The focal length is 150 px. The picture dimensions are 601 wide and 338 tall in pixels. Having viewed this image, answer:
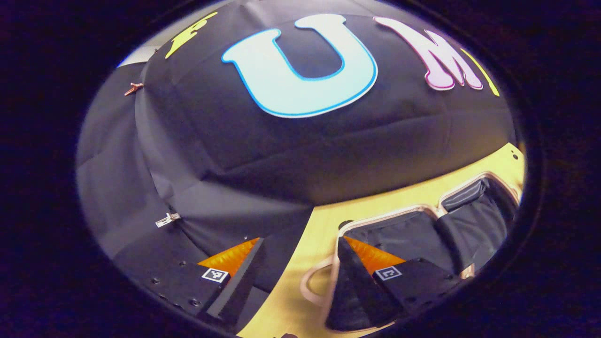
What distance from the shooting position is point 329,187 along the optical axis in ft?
1.476

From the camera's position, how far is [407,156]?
0.341 m

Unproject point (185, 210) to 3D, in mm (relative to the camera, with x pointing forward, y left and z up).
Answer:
(367, 382, -140)

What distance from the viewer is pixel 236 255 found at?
9.6 cm

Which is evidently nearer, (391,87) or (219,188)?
(391,87)

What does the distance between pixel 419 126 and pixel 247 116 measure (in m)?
0.420

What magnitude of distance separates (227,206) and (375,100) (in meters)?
0.537

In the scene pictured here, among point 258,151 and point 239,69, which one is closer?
point 239,69

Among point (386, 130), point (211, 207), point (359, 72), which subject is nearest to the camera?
point (359, 72)

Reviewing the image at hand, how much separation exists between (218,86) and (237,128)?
0.463 ft

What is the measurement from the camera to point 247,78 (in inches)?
9.88

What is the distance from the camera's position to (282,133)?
340mm

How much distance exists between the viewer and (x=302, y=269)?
11.32 inches

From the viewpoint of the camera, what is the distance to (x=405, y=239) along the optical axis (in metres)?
0.221

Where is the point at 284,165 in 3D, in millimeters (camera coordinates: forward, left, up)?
(404, 52, 18)

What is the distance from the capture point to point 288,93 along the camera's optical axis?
0.895 ft

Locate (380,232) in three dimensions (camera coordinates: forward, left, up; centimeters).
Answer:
(27.4, -16.5, -14.8)

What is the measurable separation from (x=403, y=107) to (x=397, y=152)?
0.137 m

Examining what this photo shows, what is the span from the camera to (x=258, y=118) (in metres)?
0.318

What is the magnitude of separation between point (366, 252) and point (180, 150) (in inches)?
21.31

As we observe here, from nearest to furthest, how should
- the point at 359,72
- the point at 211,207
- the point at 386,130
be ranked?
the point at 359,72 < the point at 386,130 < the point at 211,207

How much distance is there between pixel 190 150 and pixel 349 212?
54.7 cm

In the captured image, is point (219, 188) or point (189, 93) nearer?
point (189, 93)
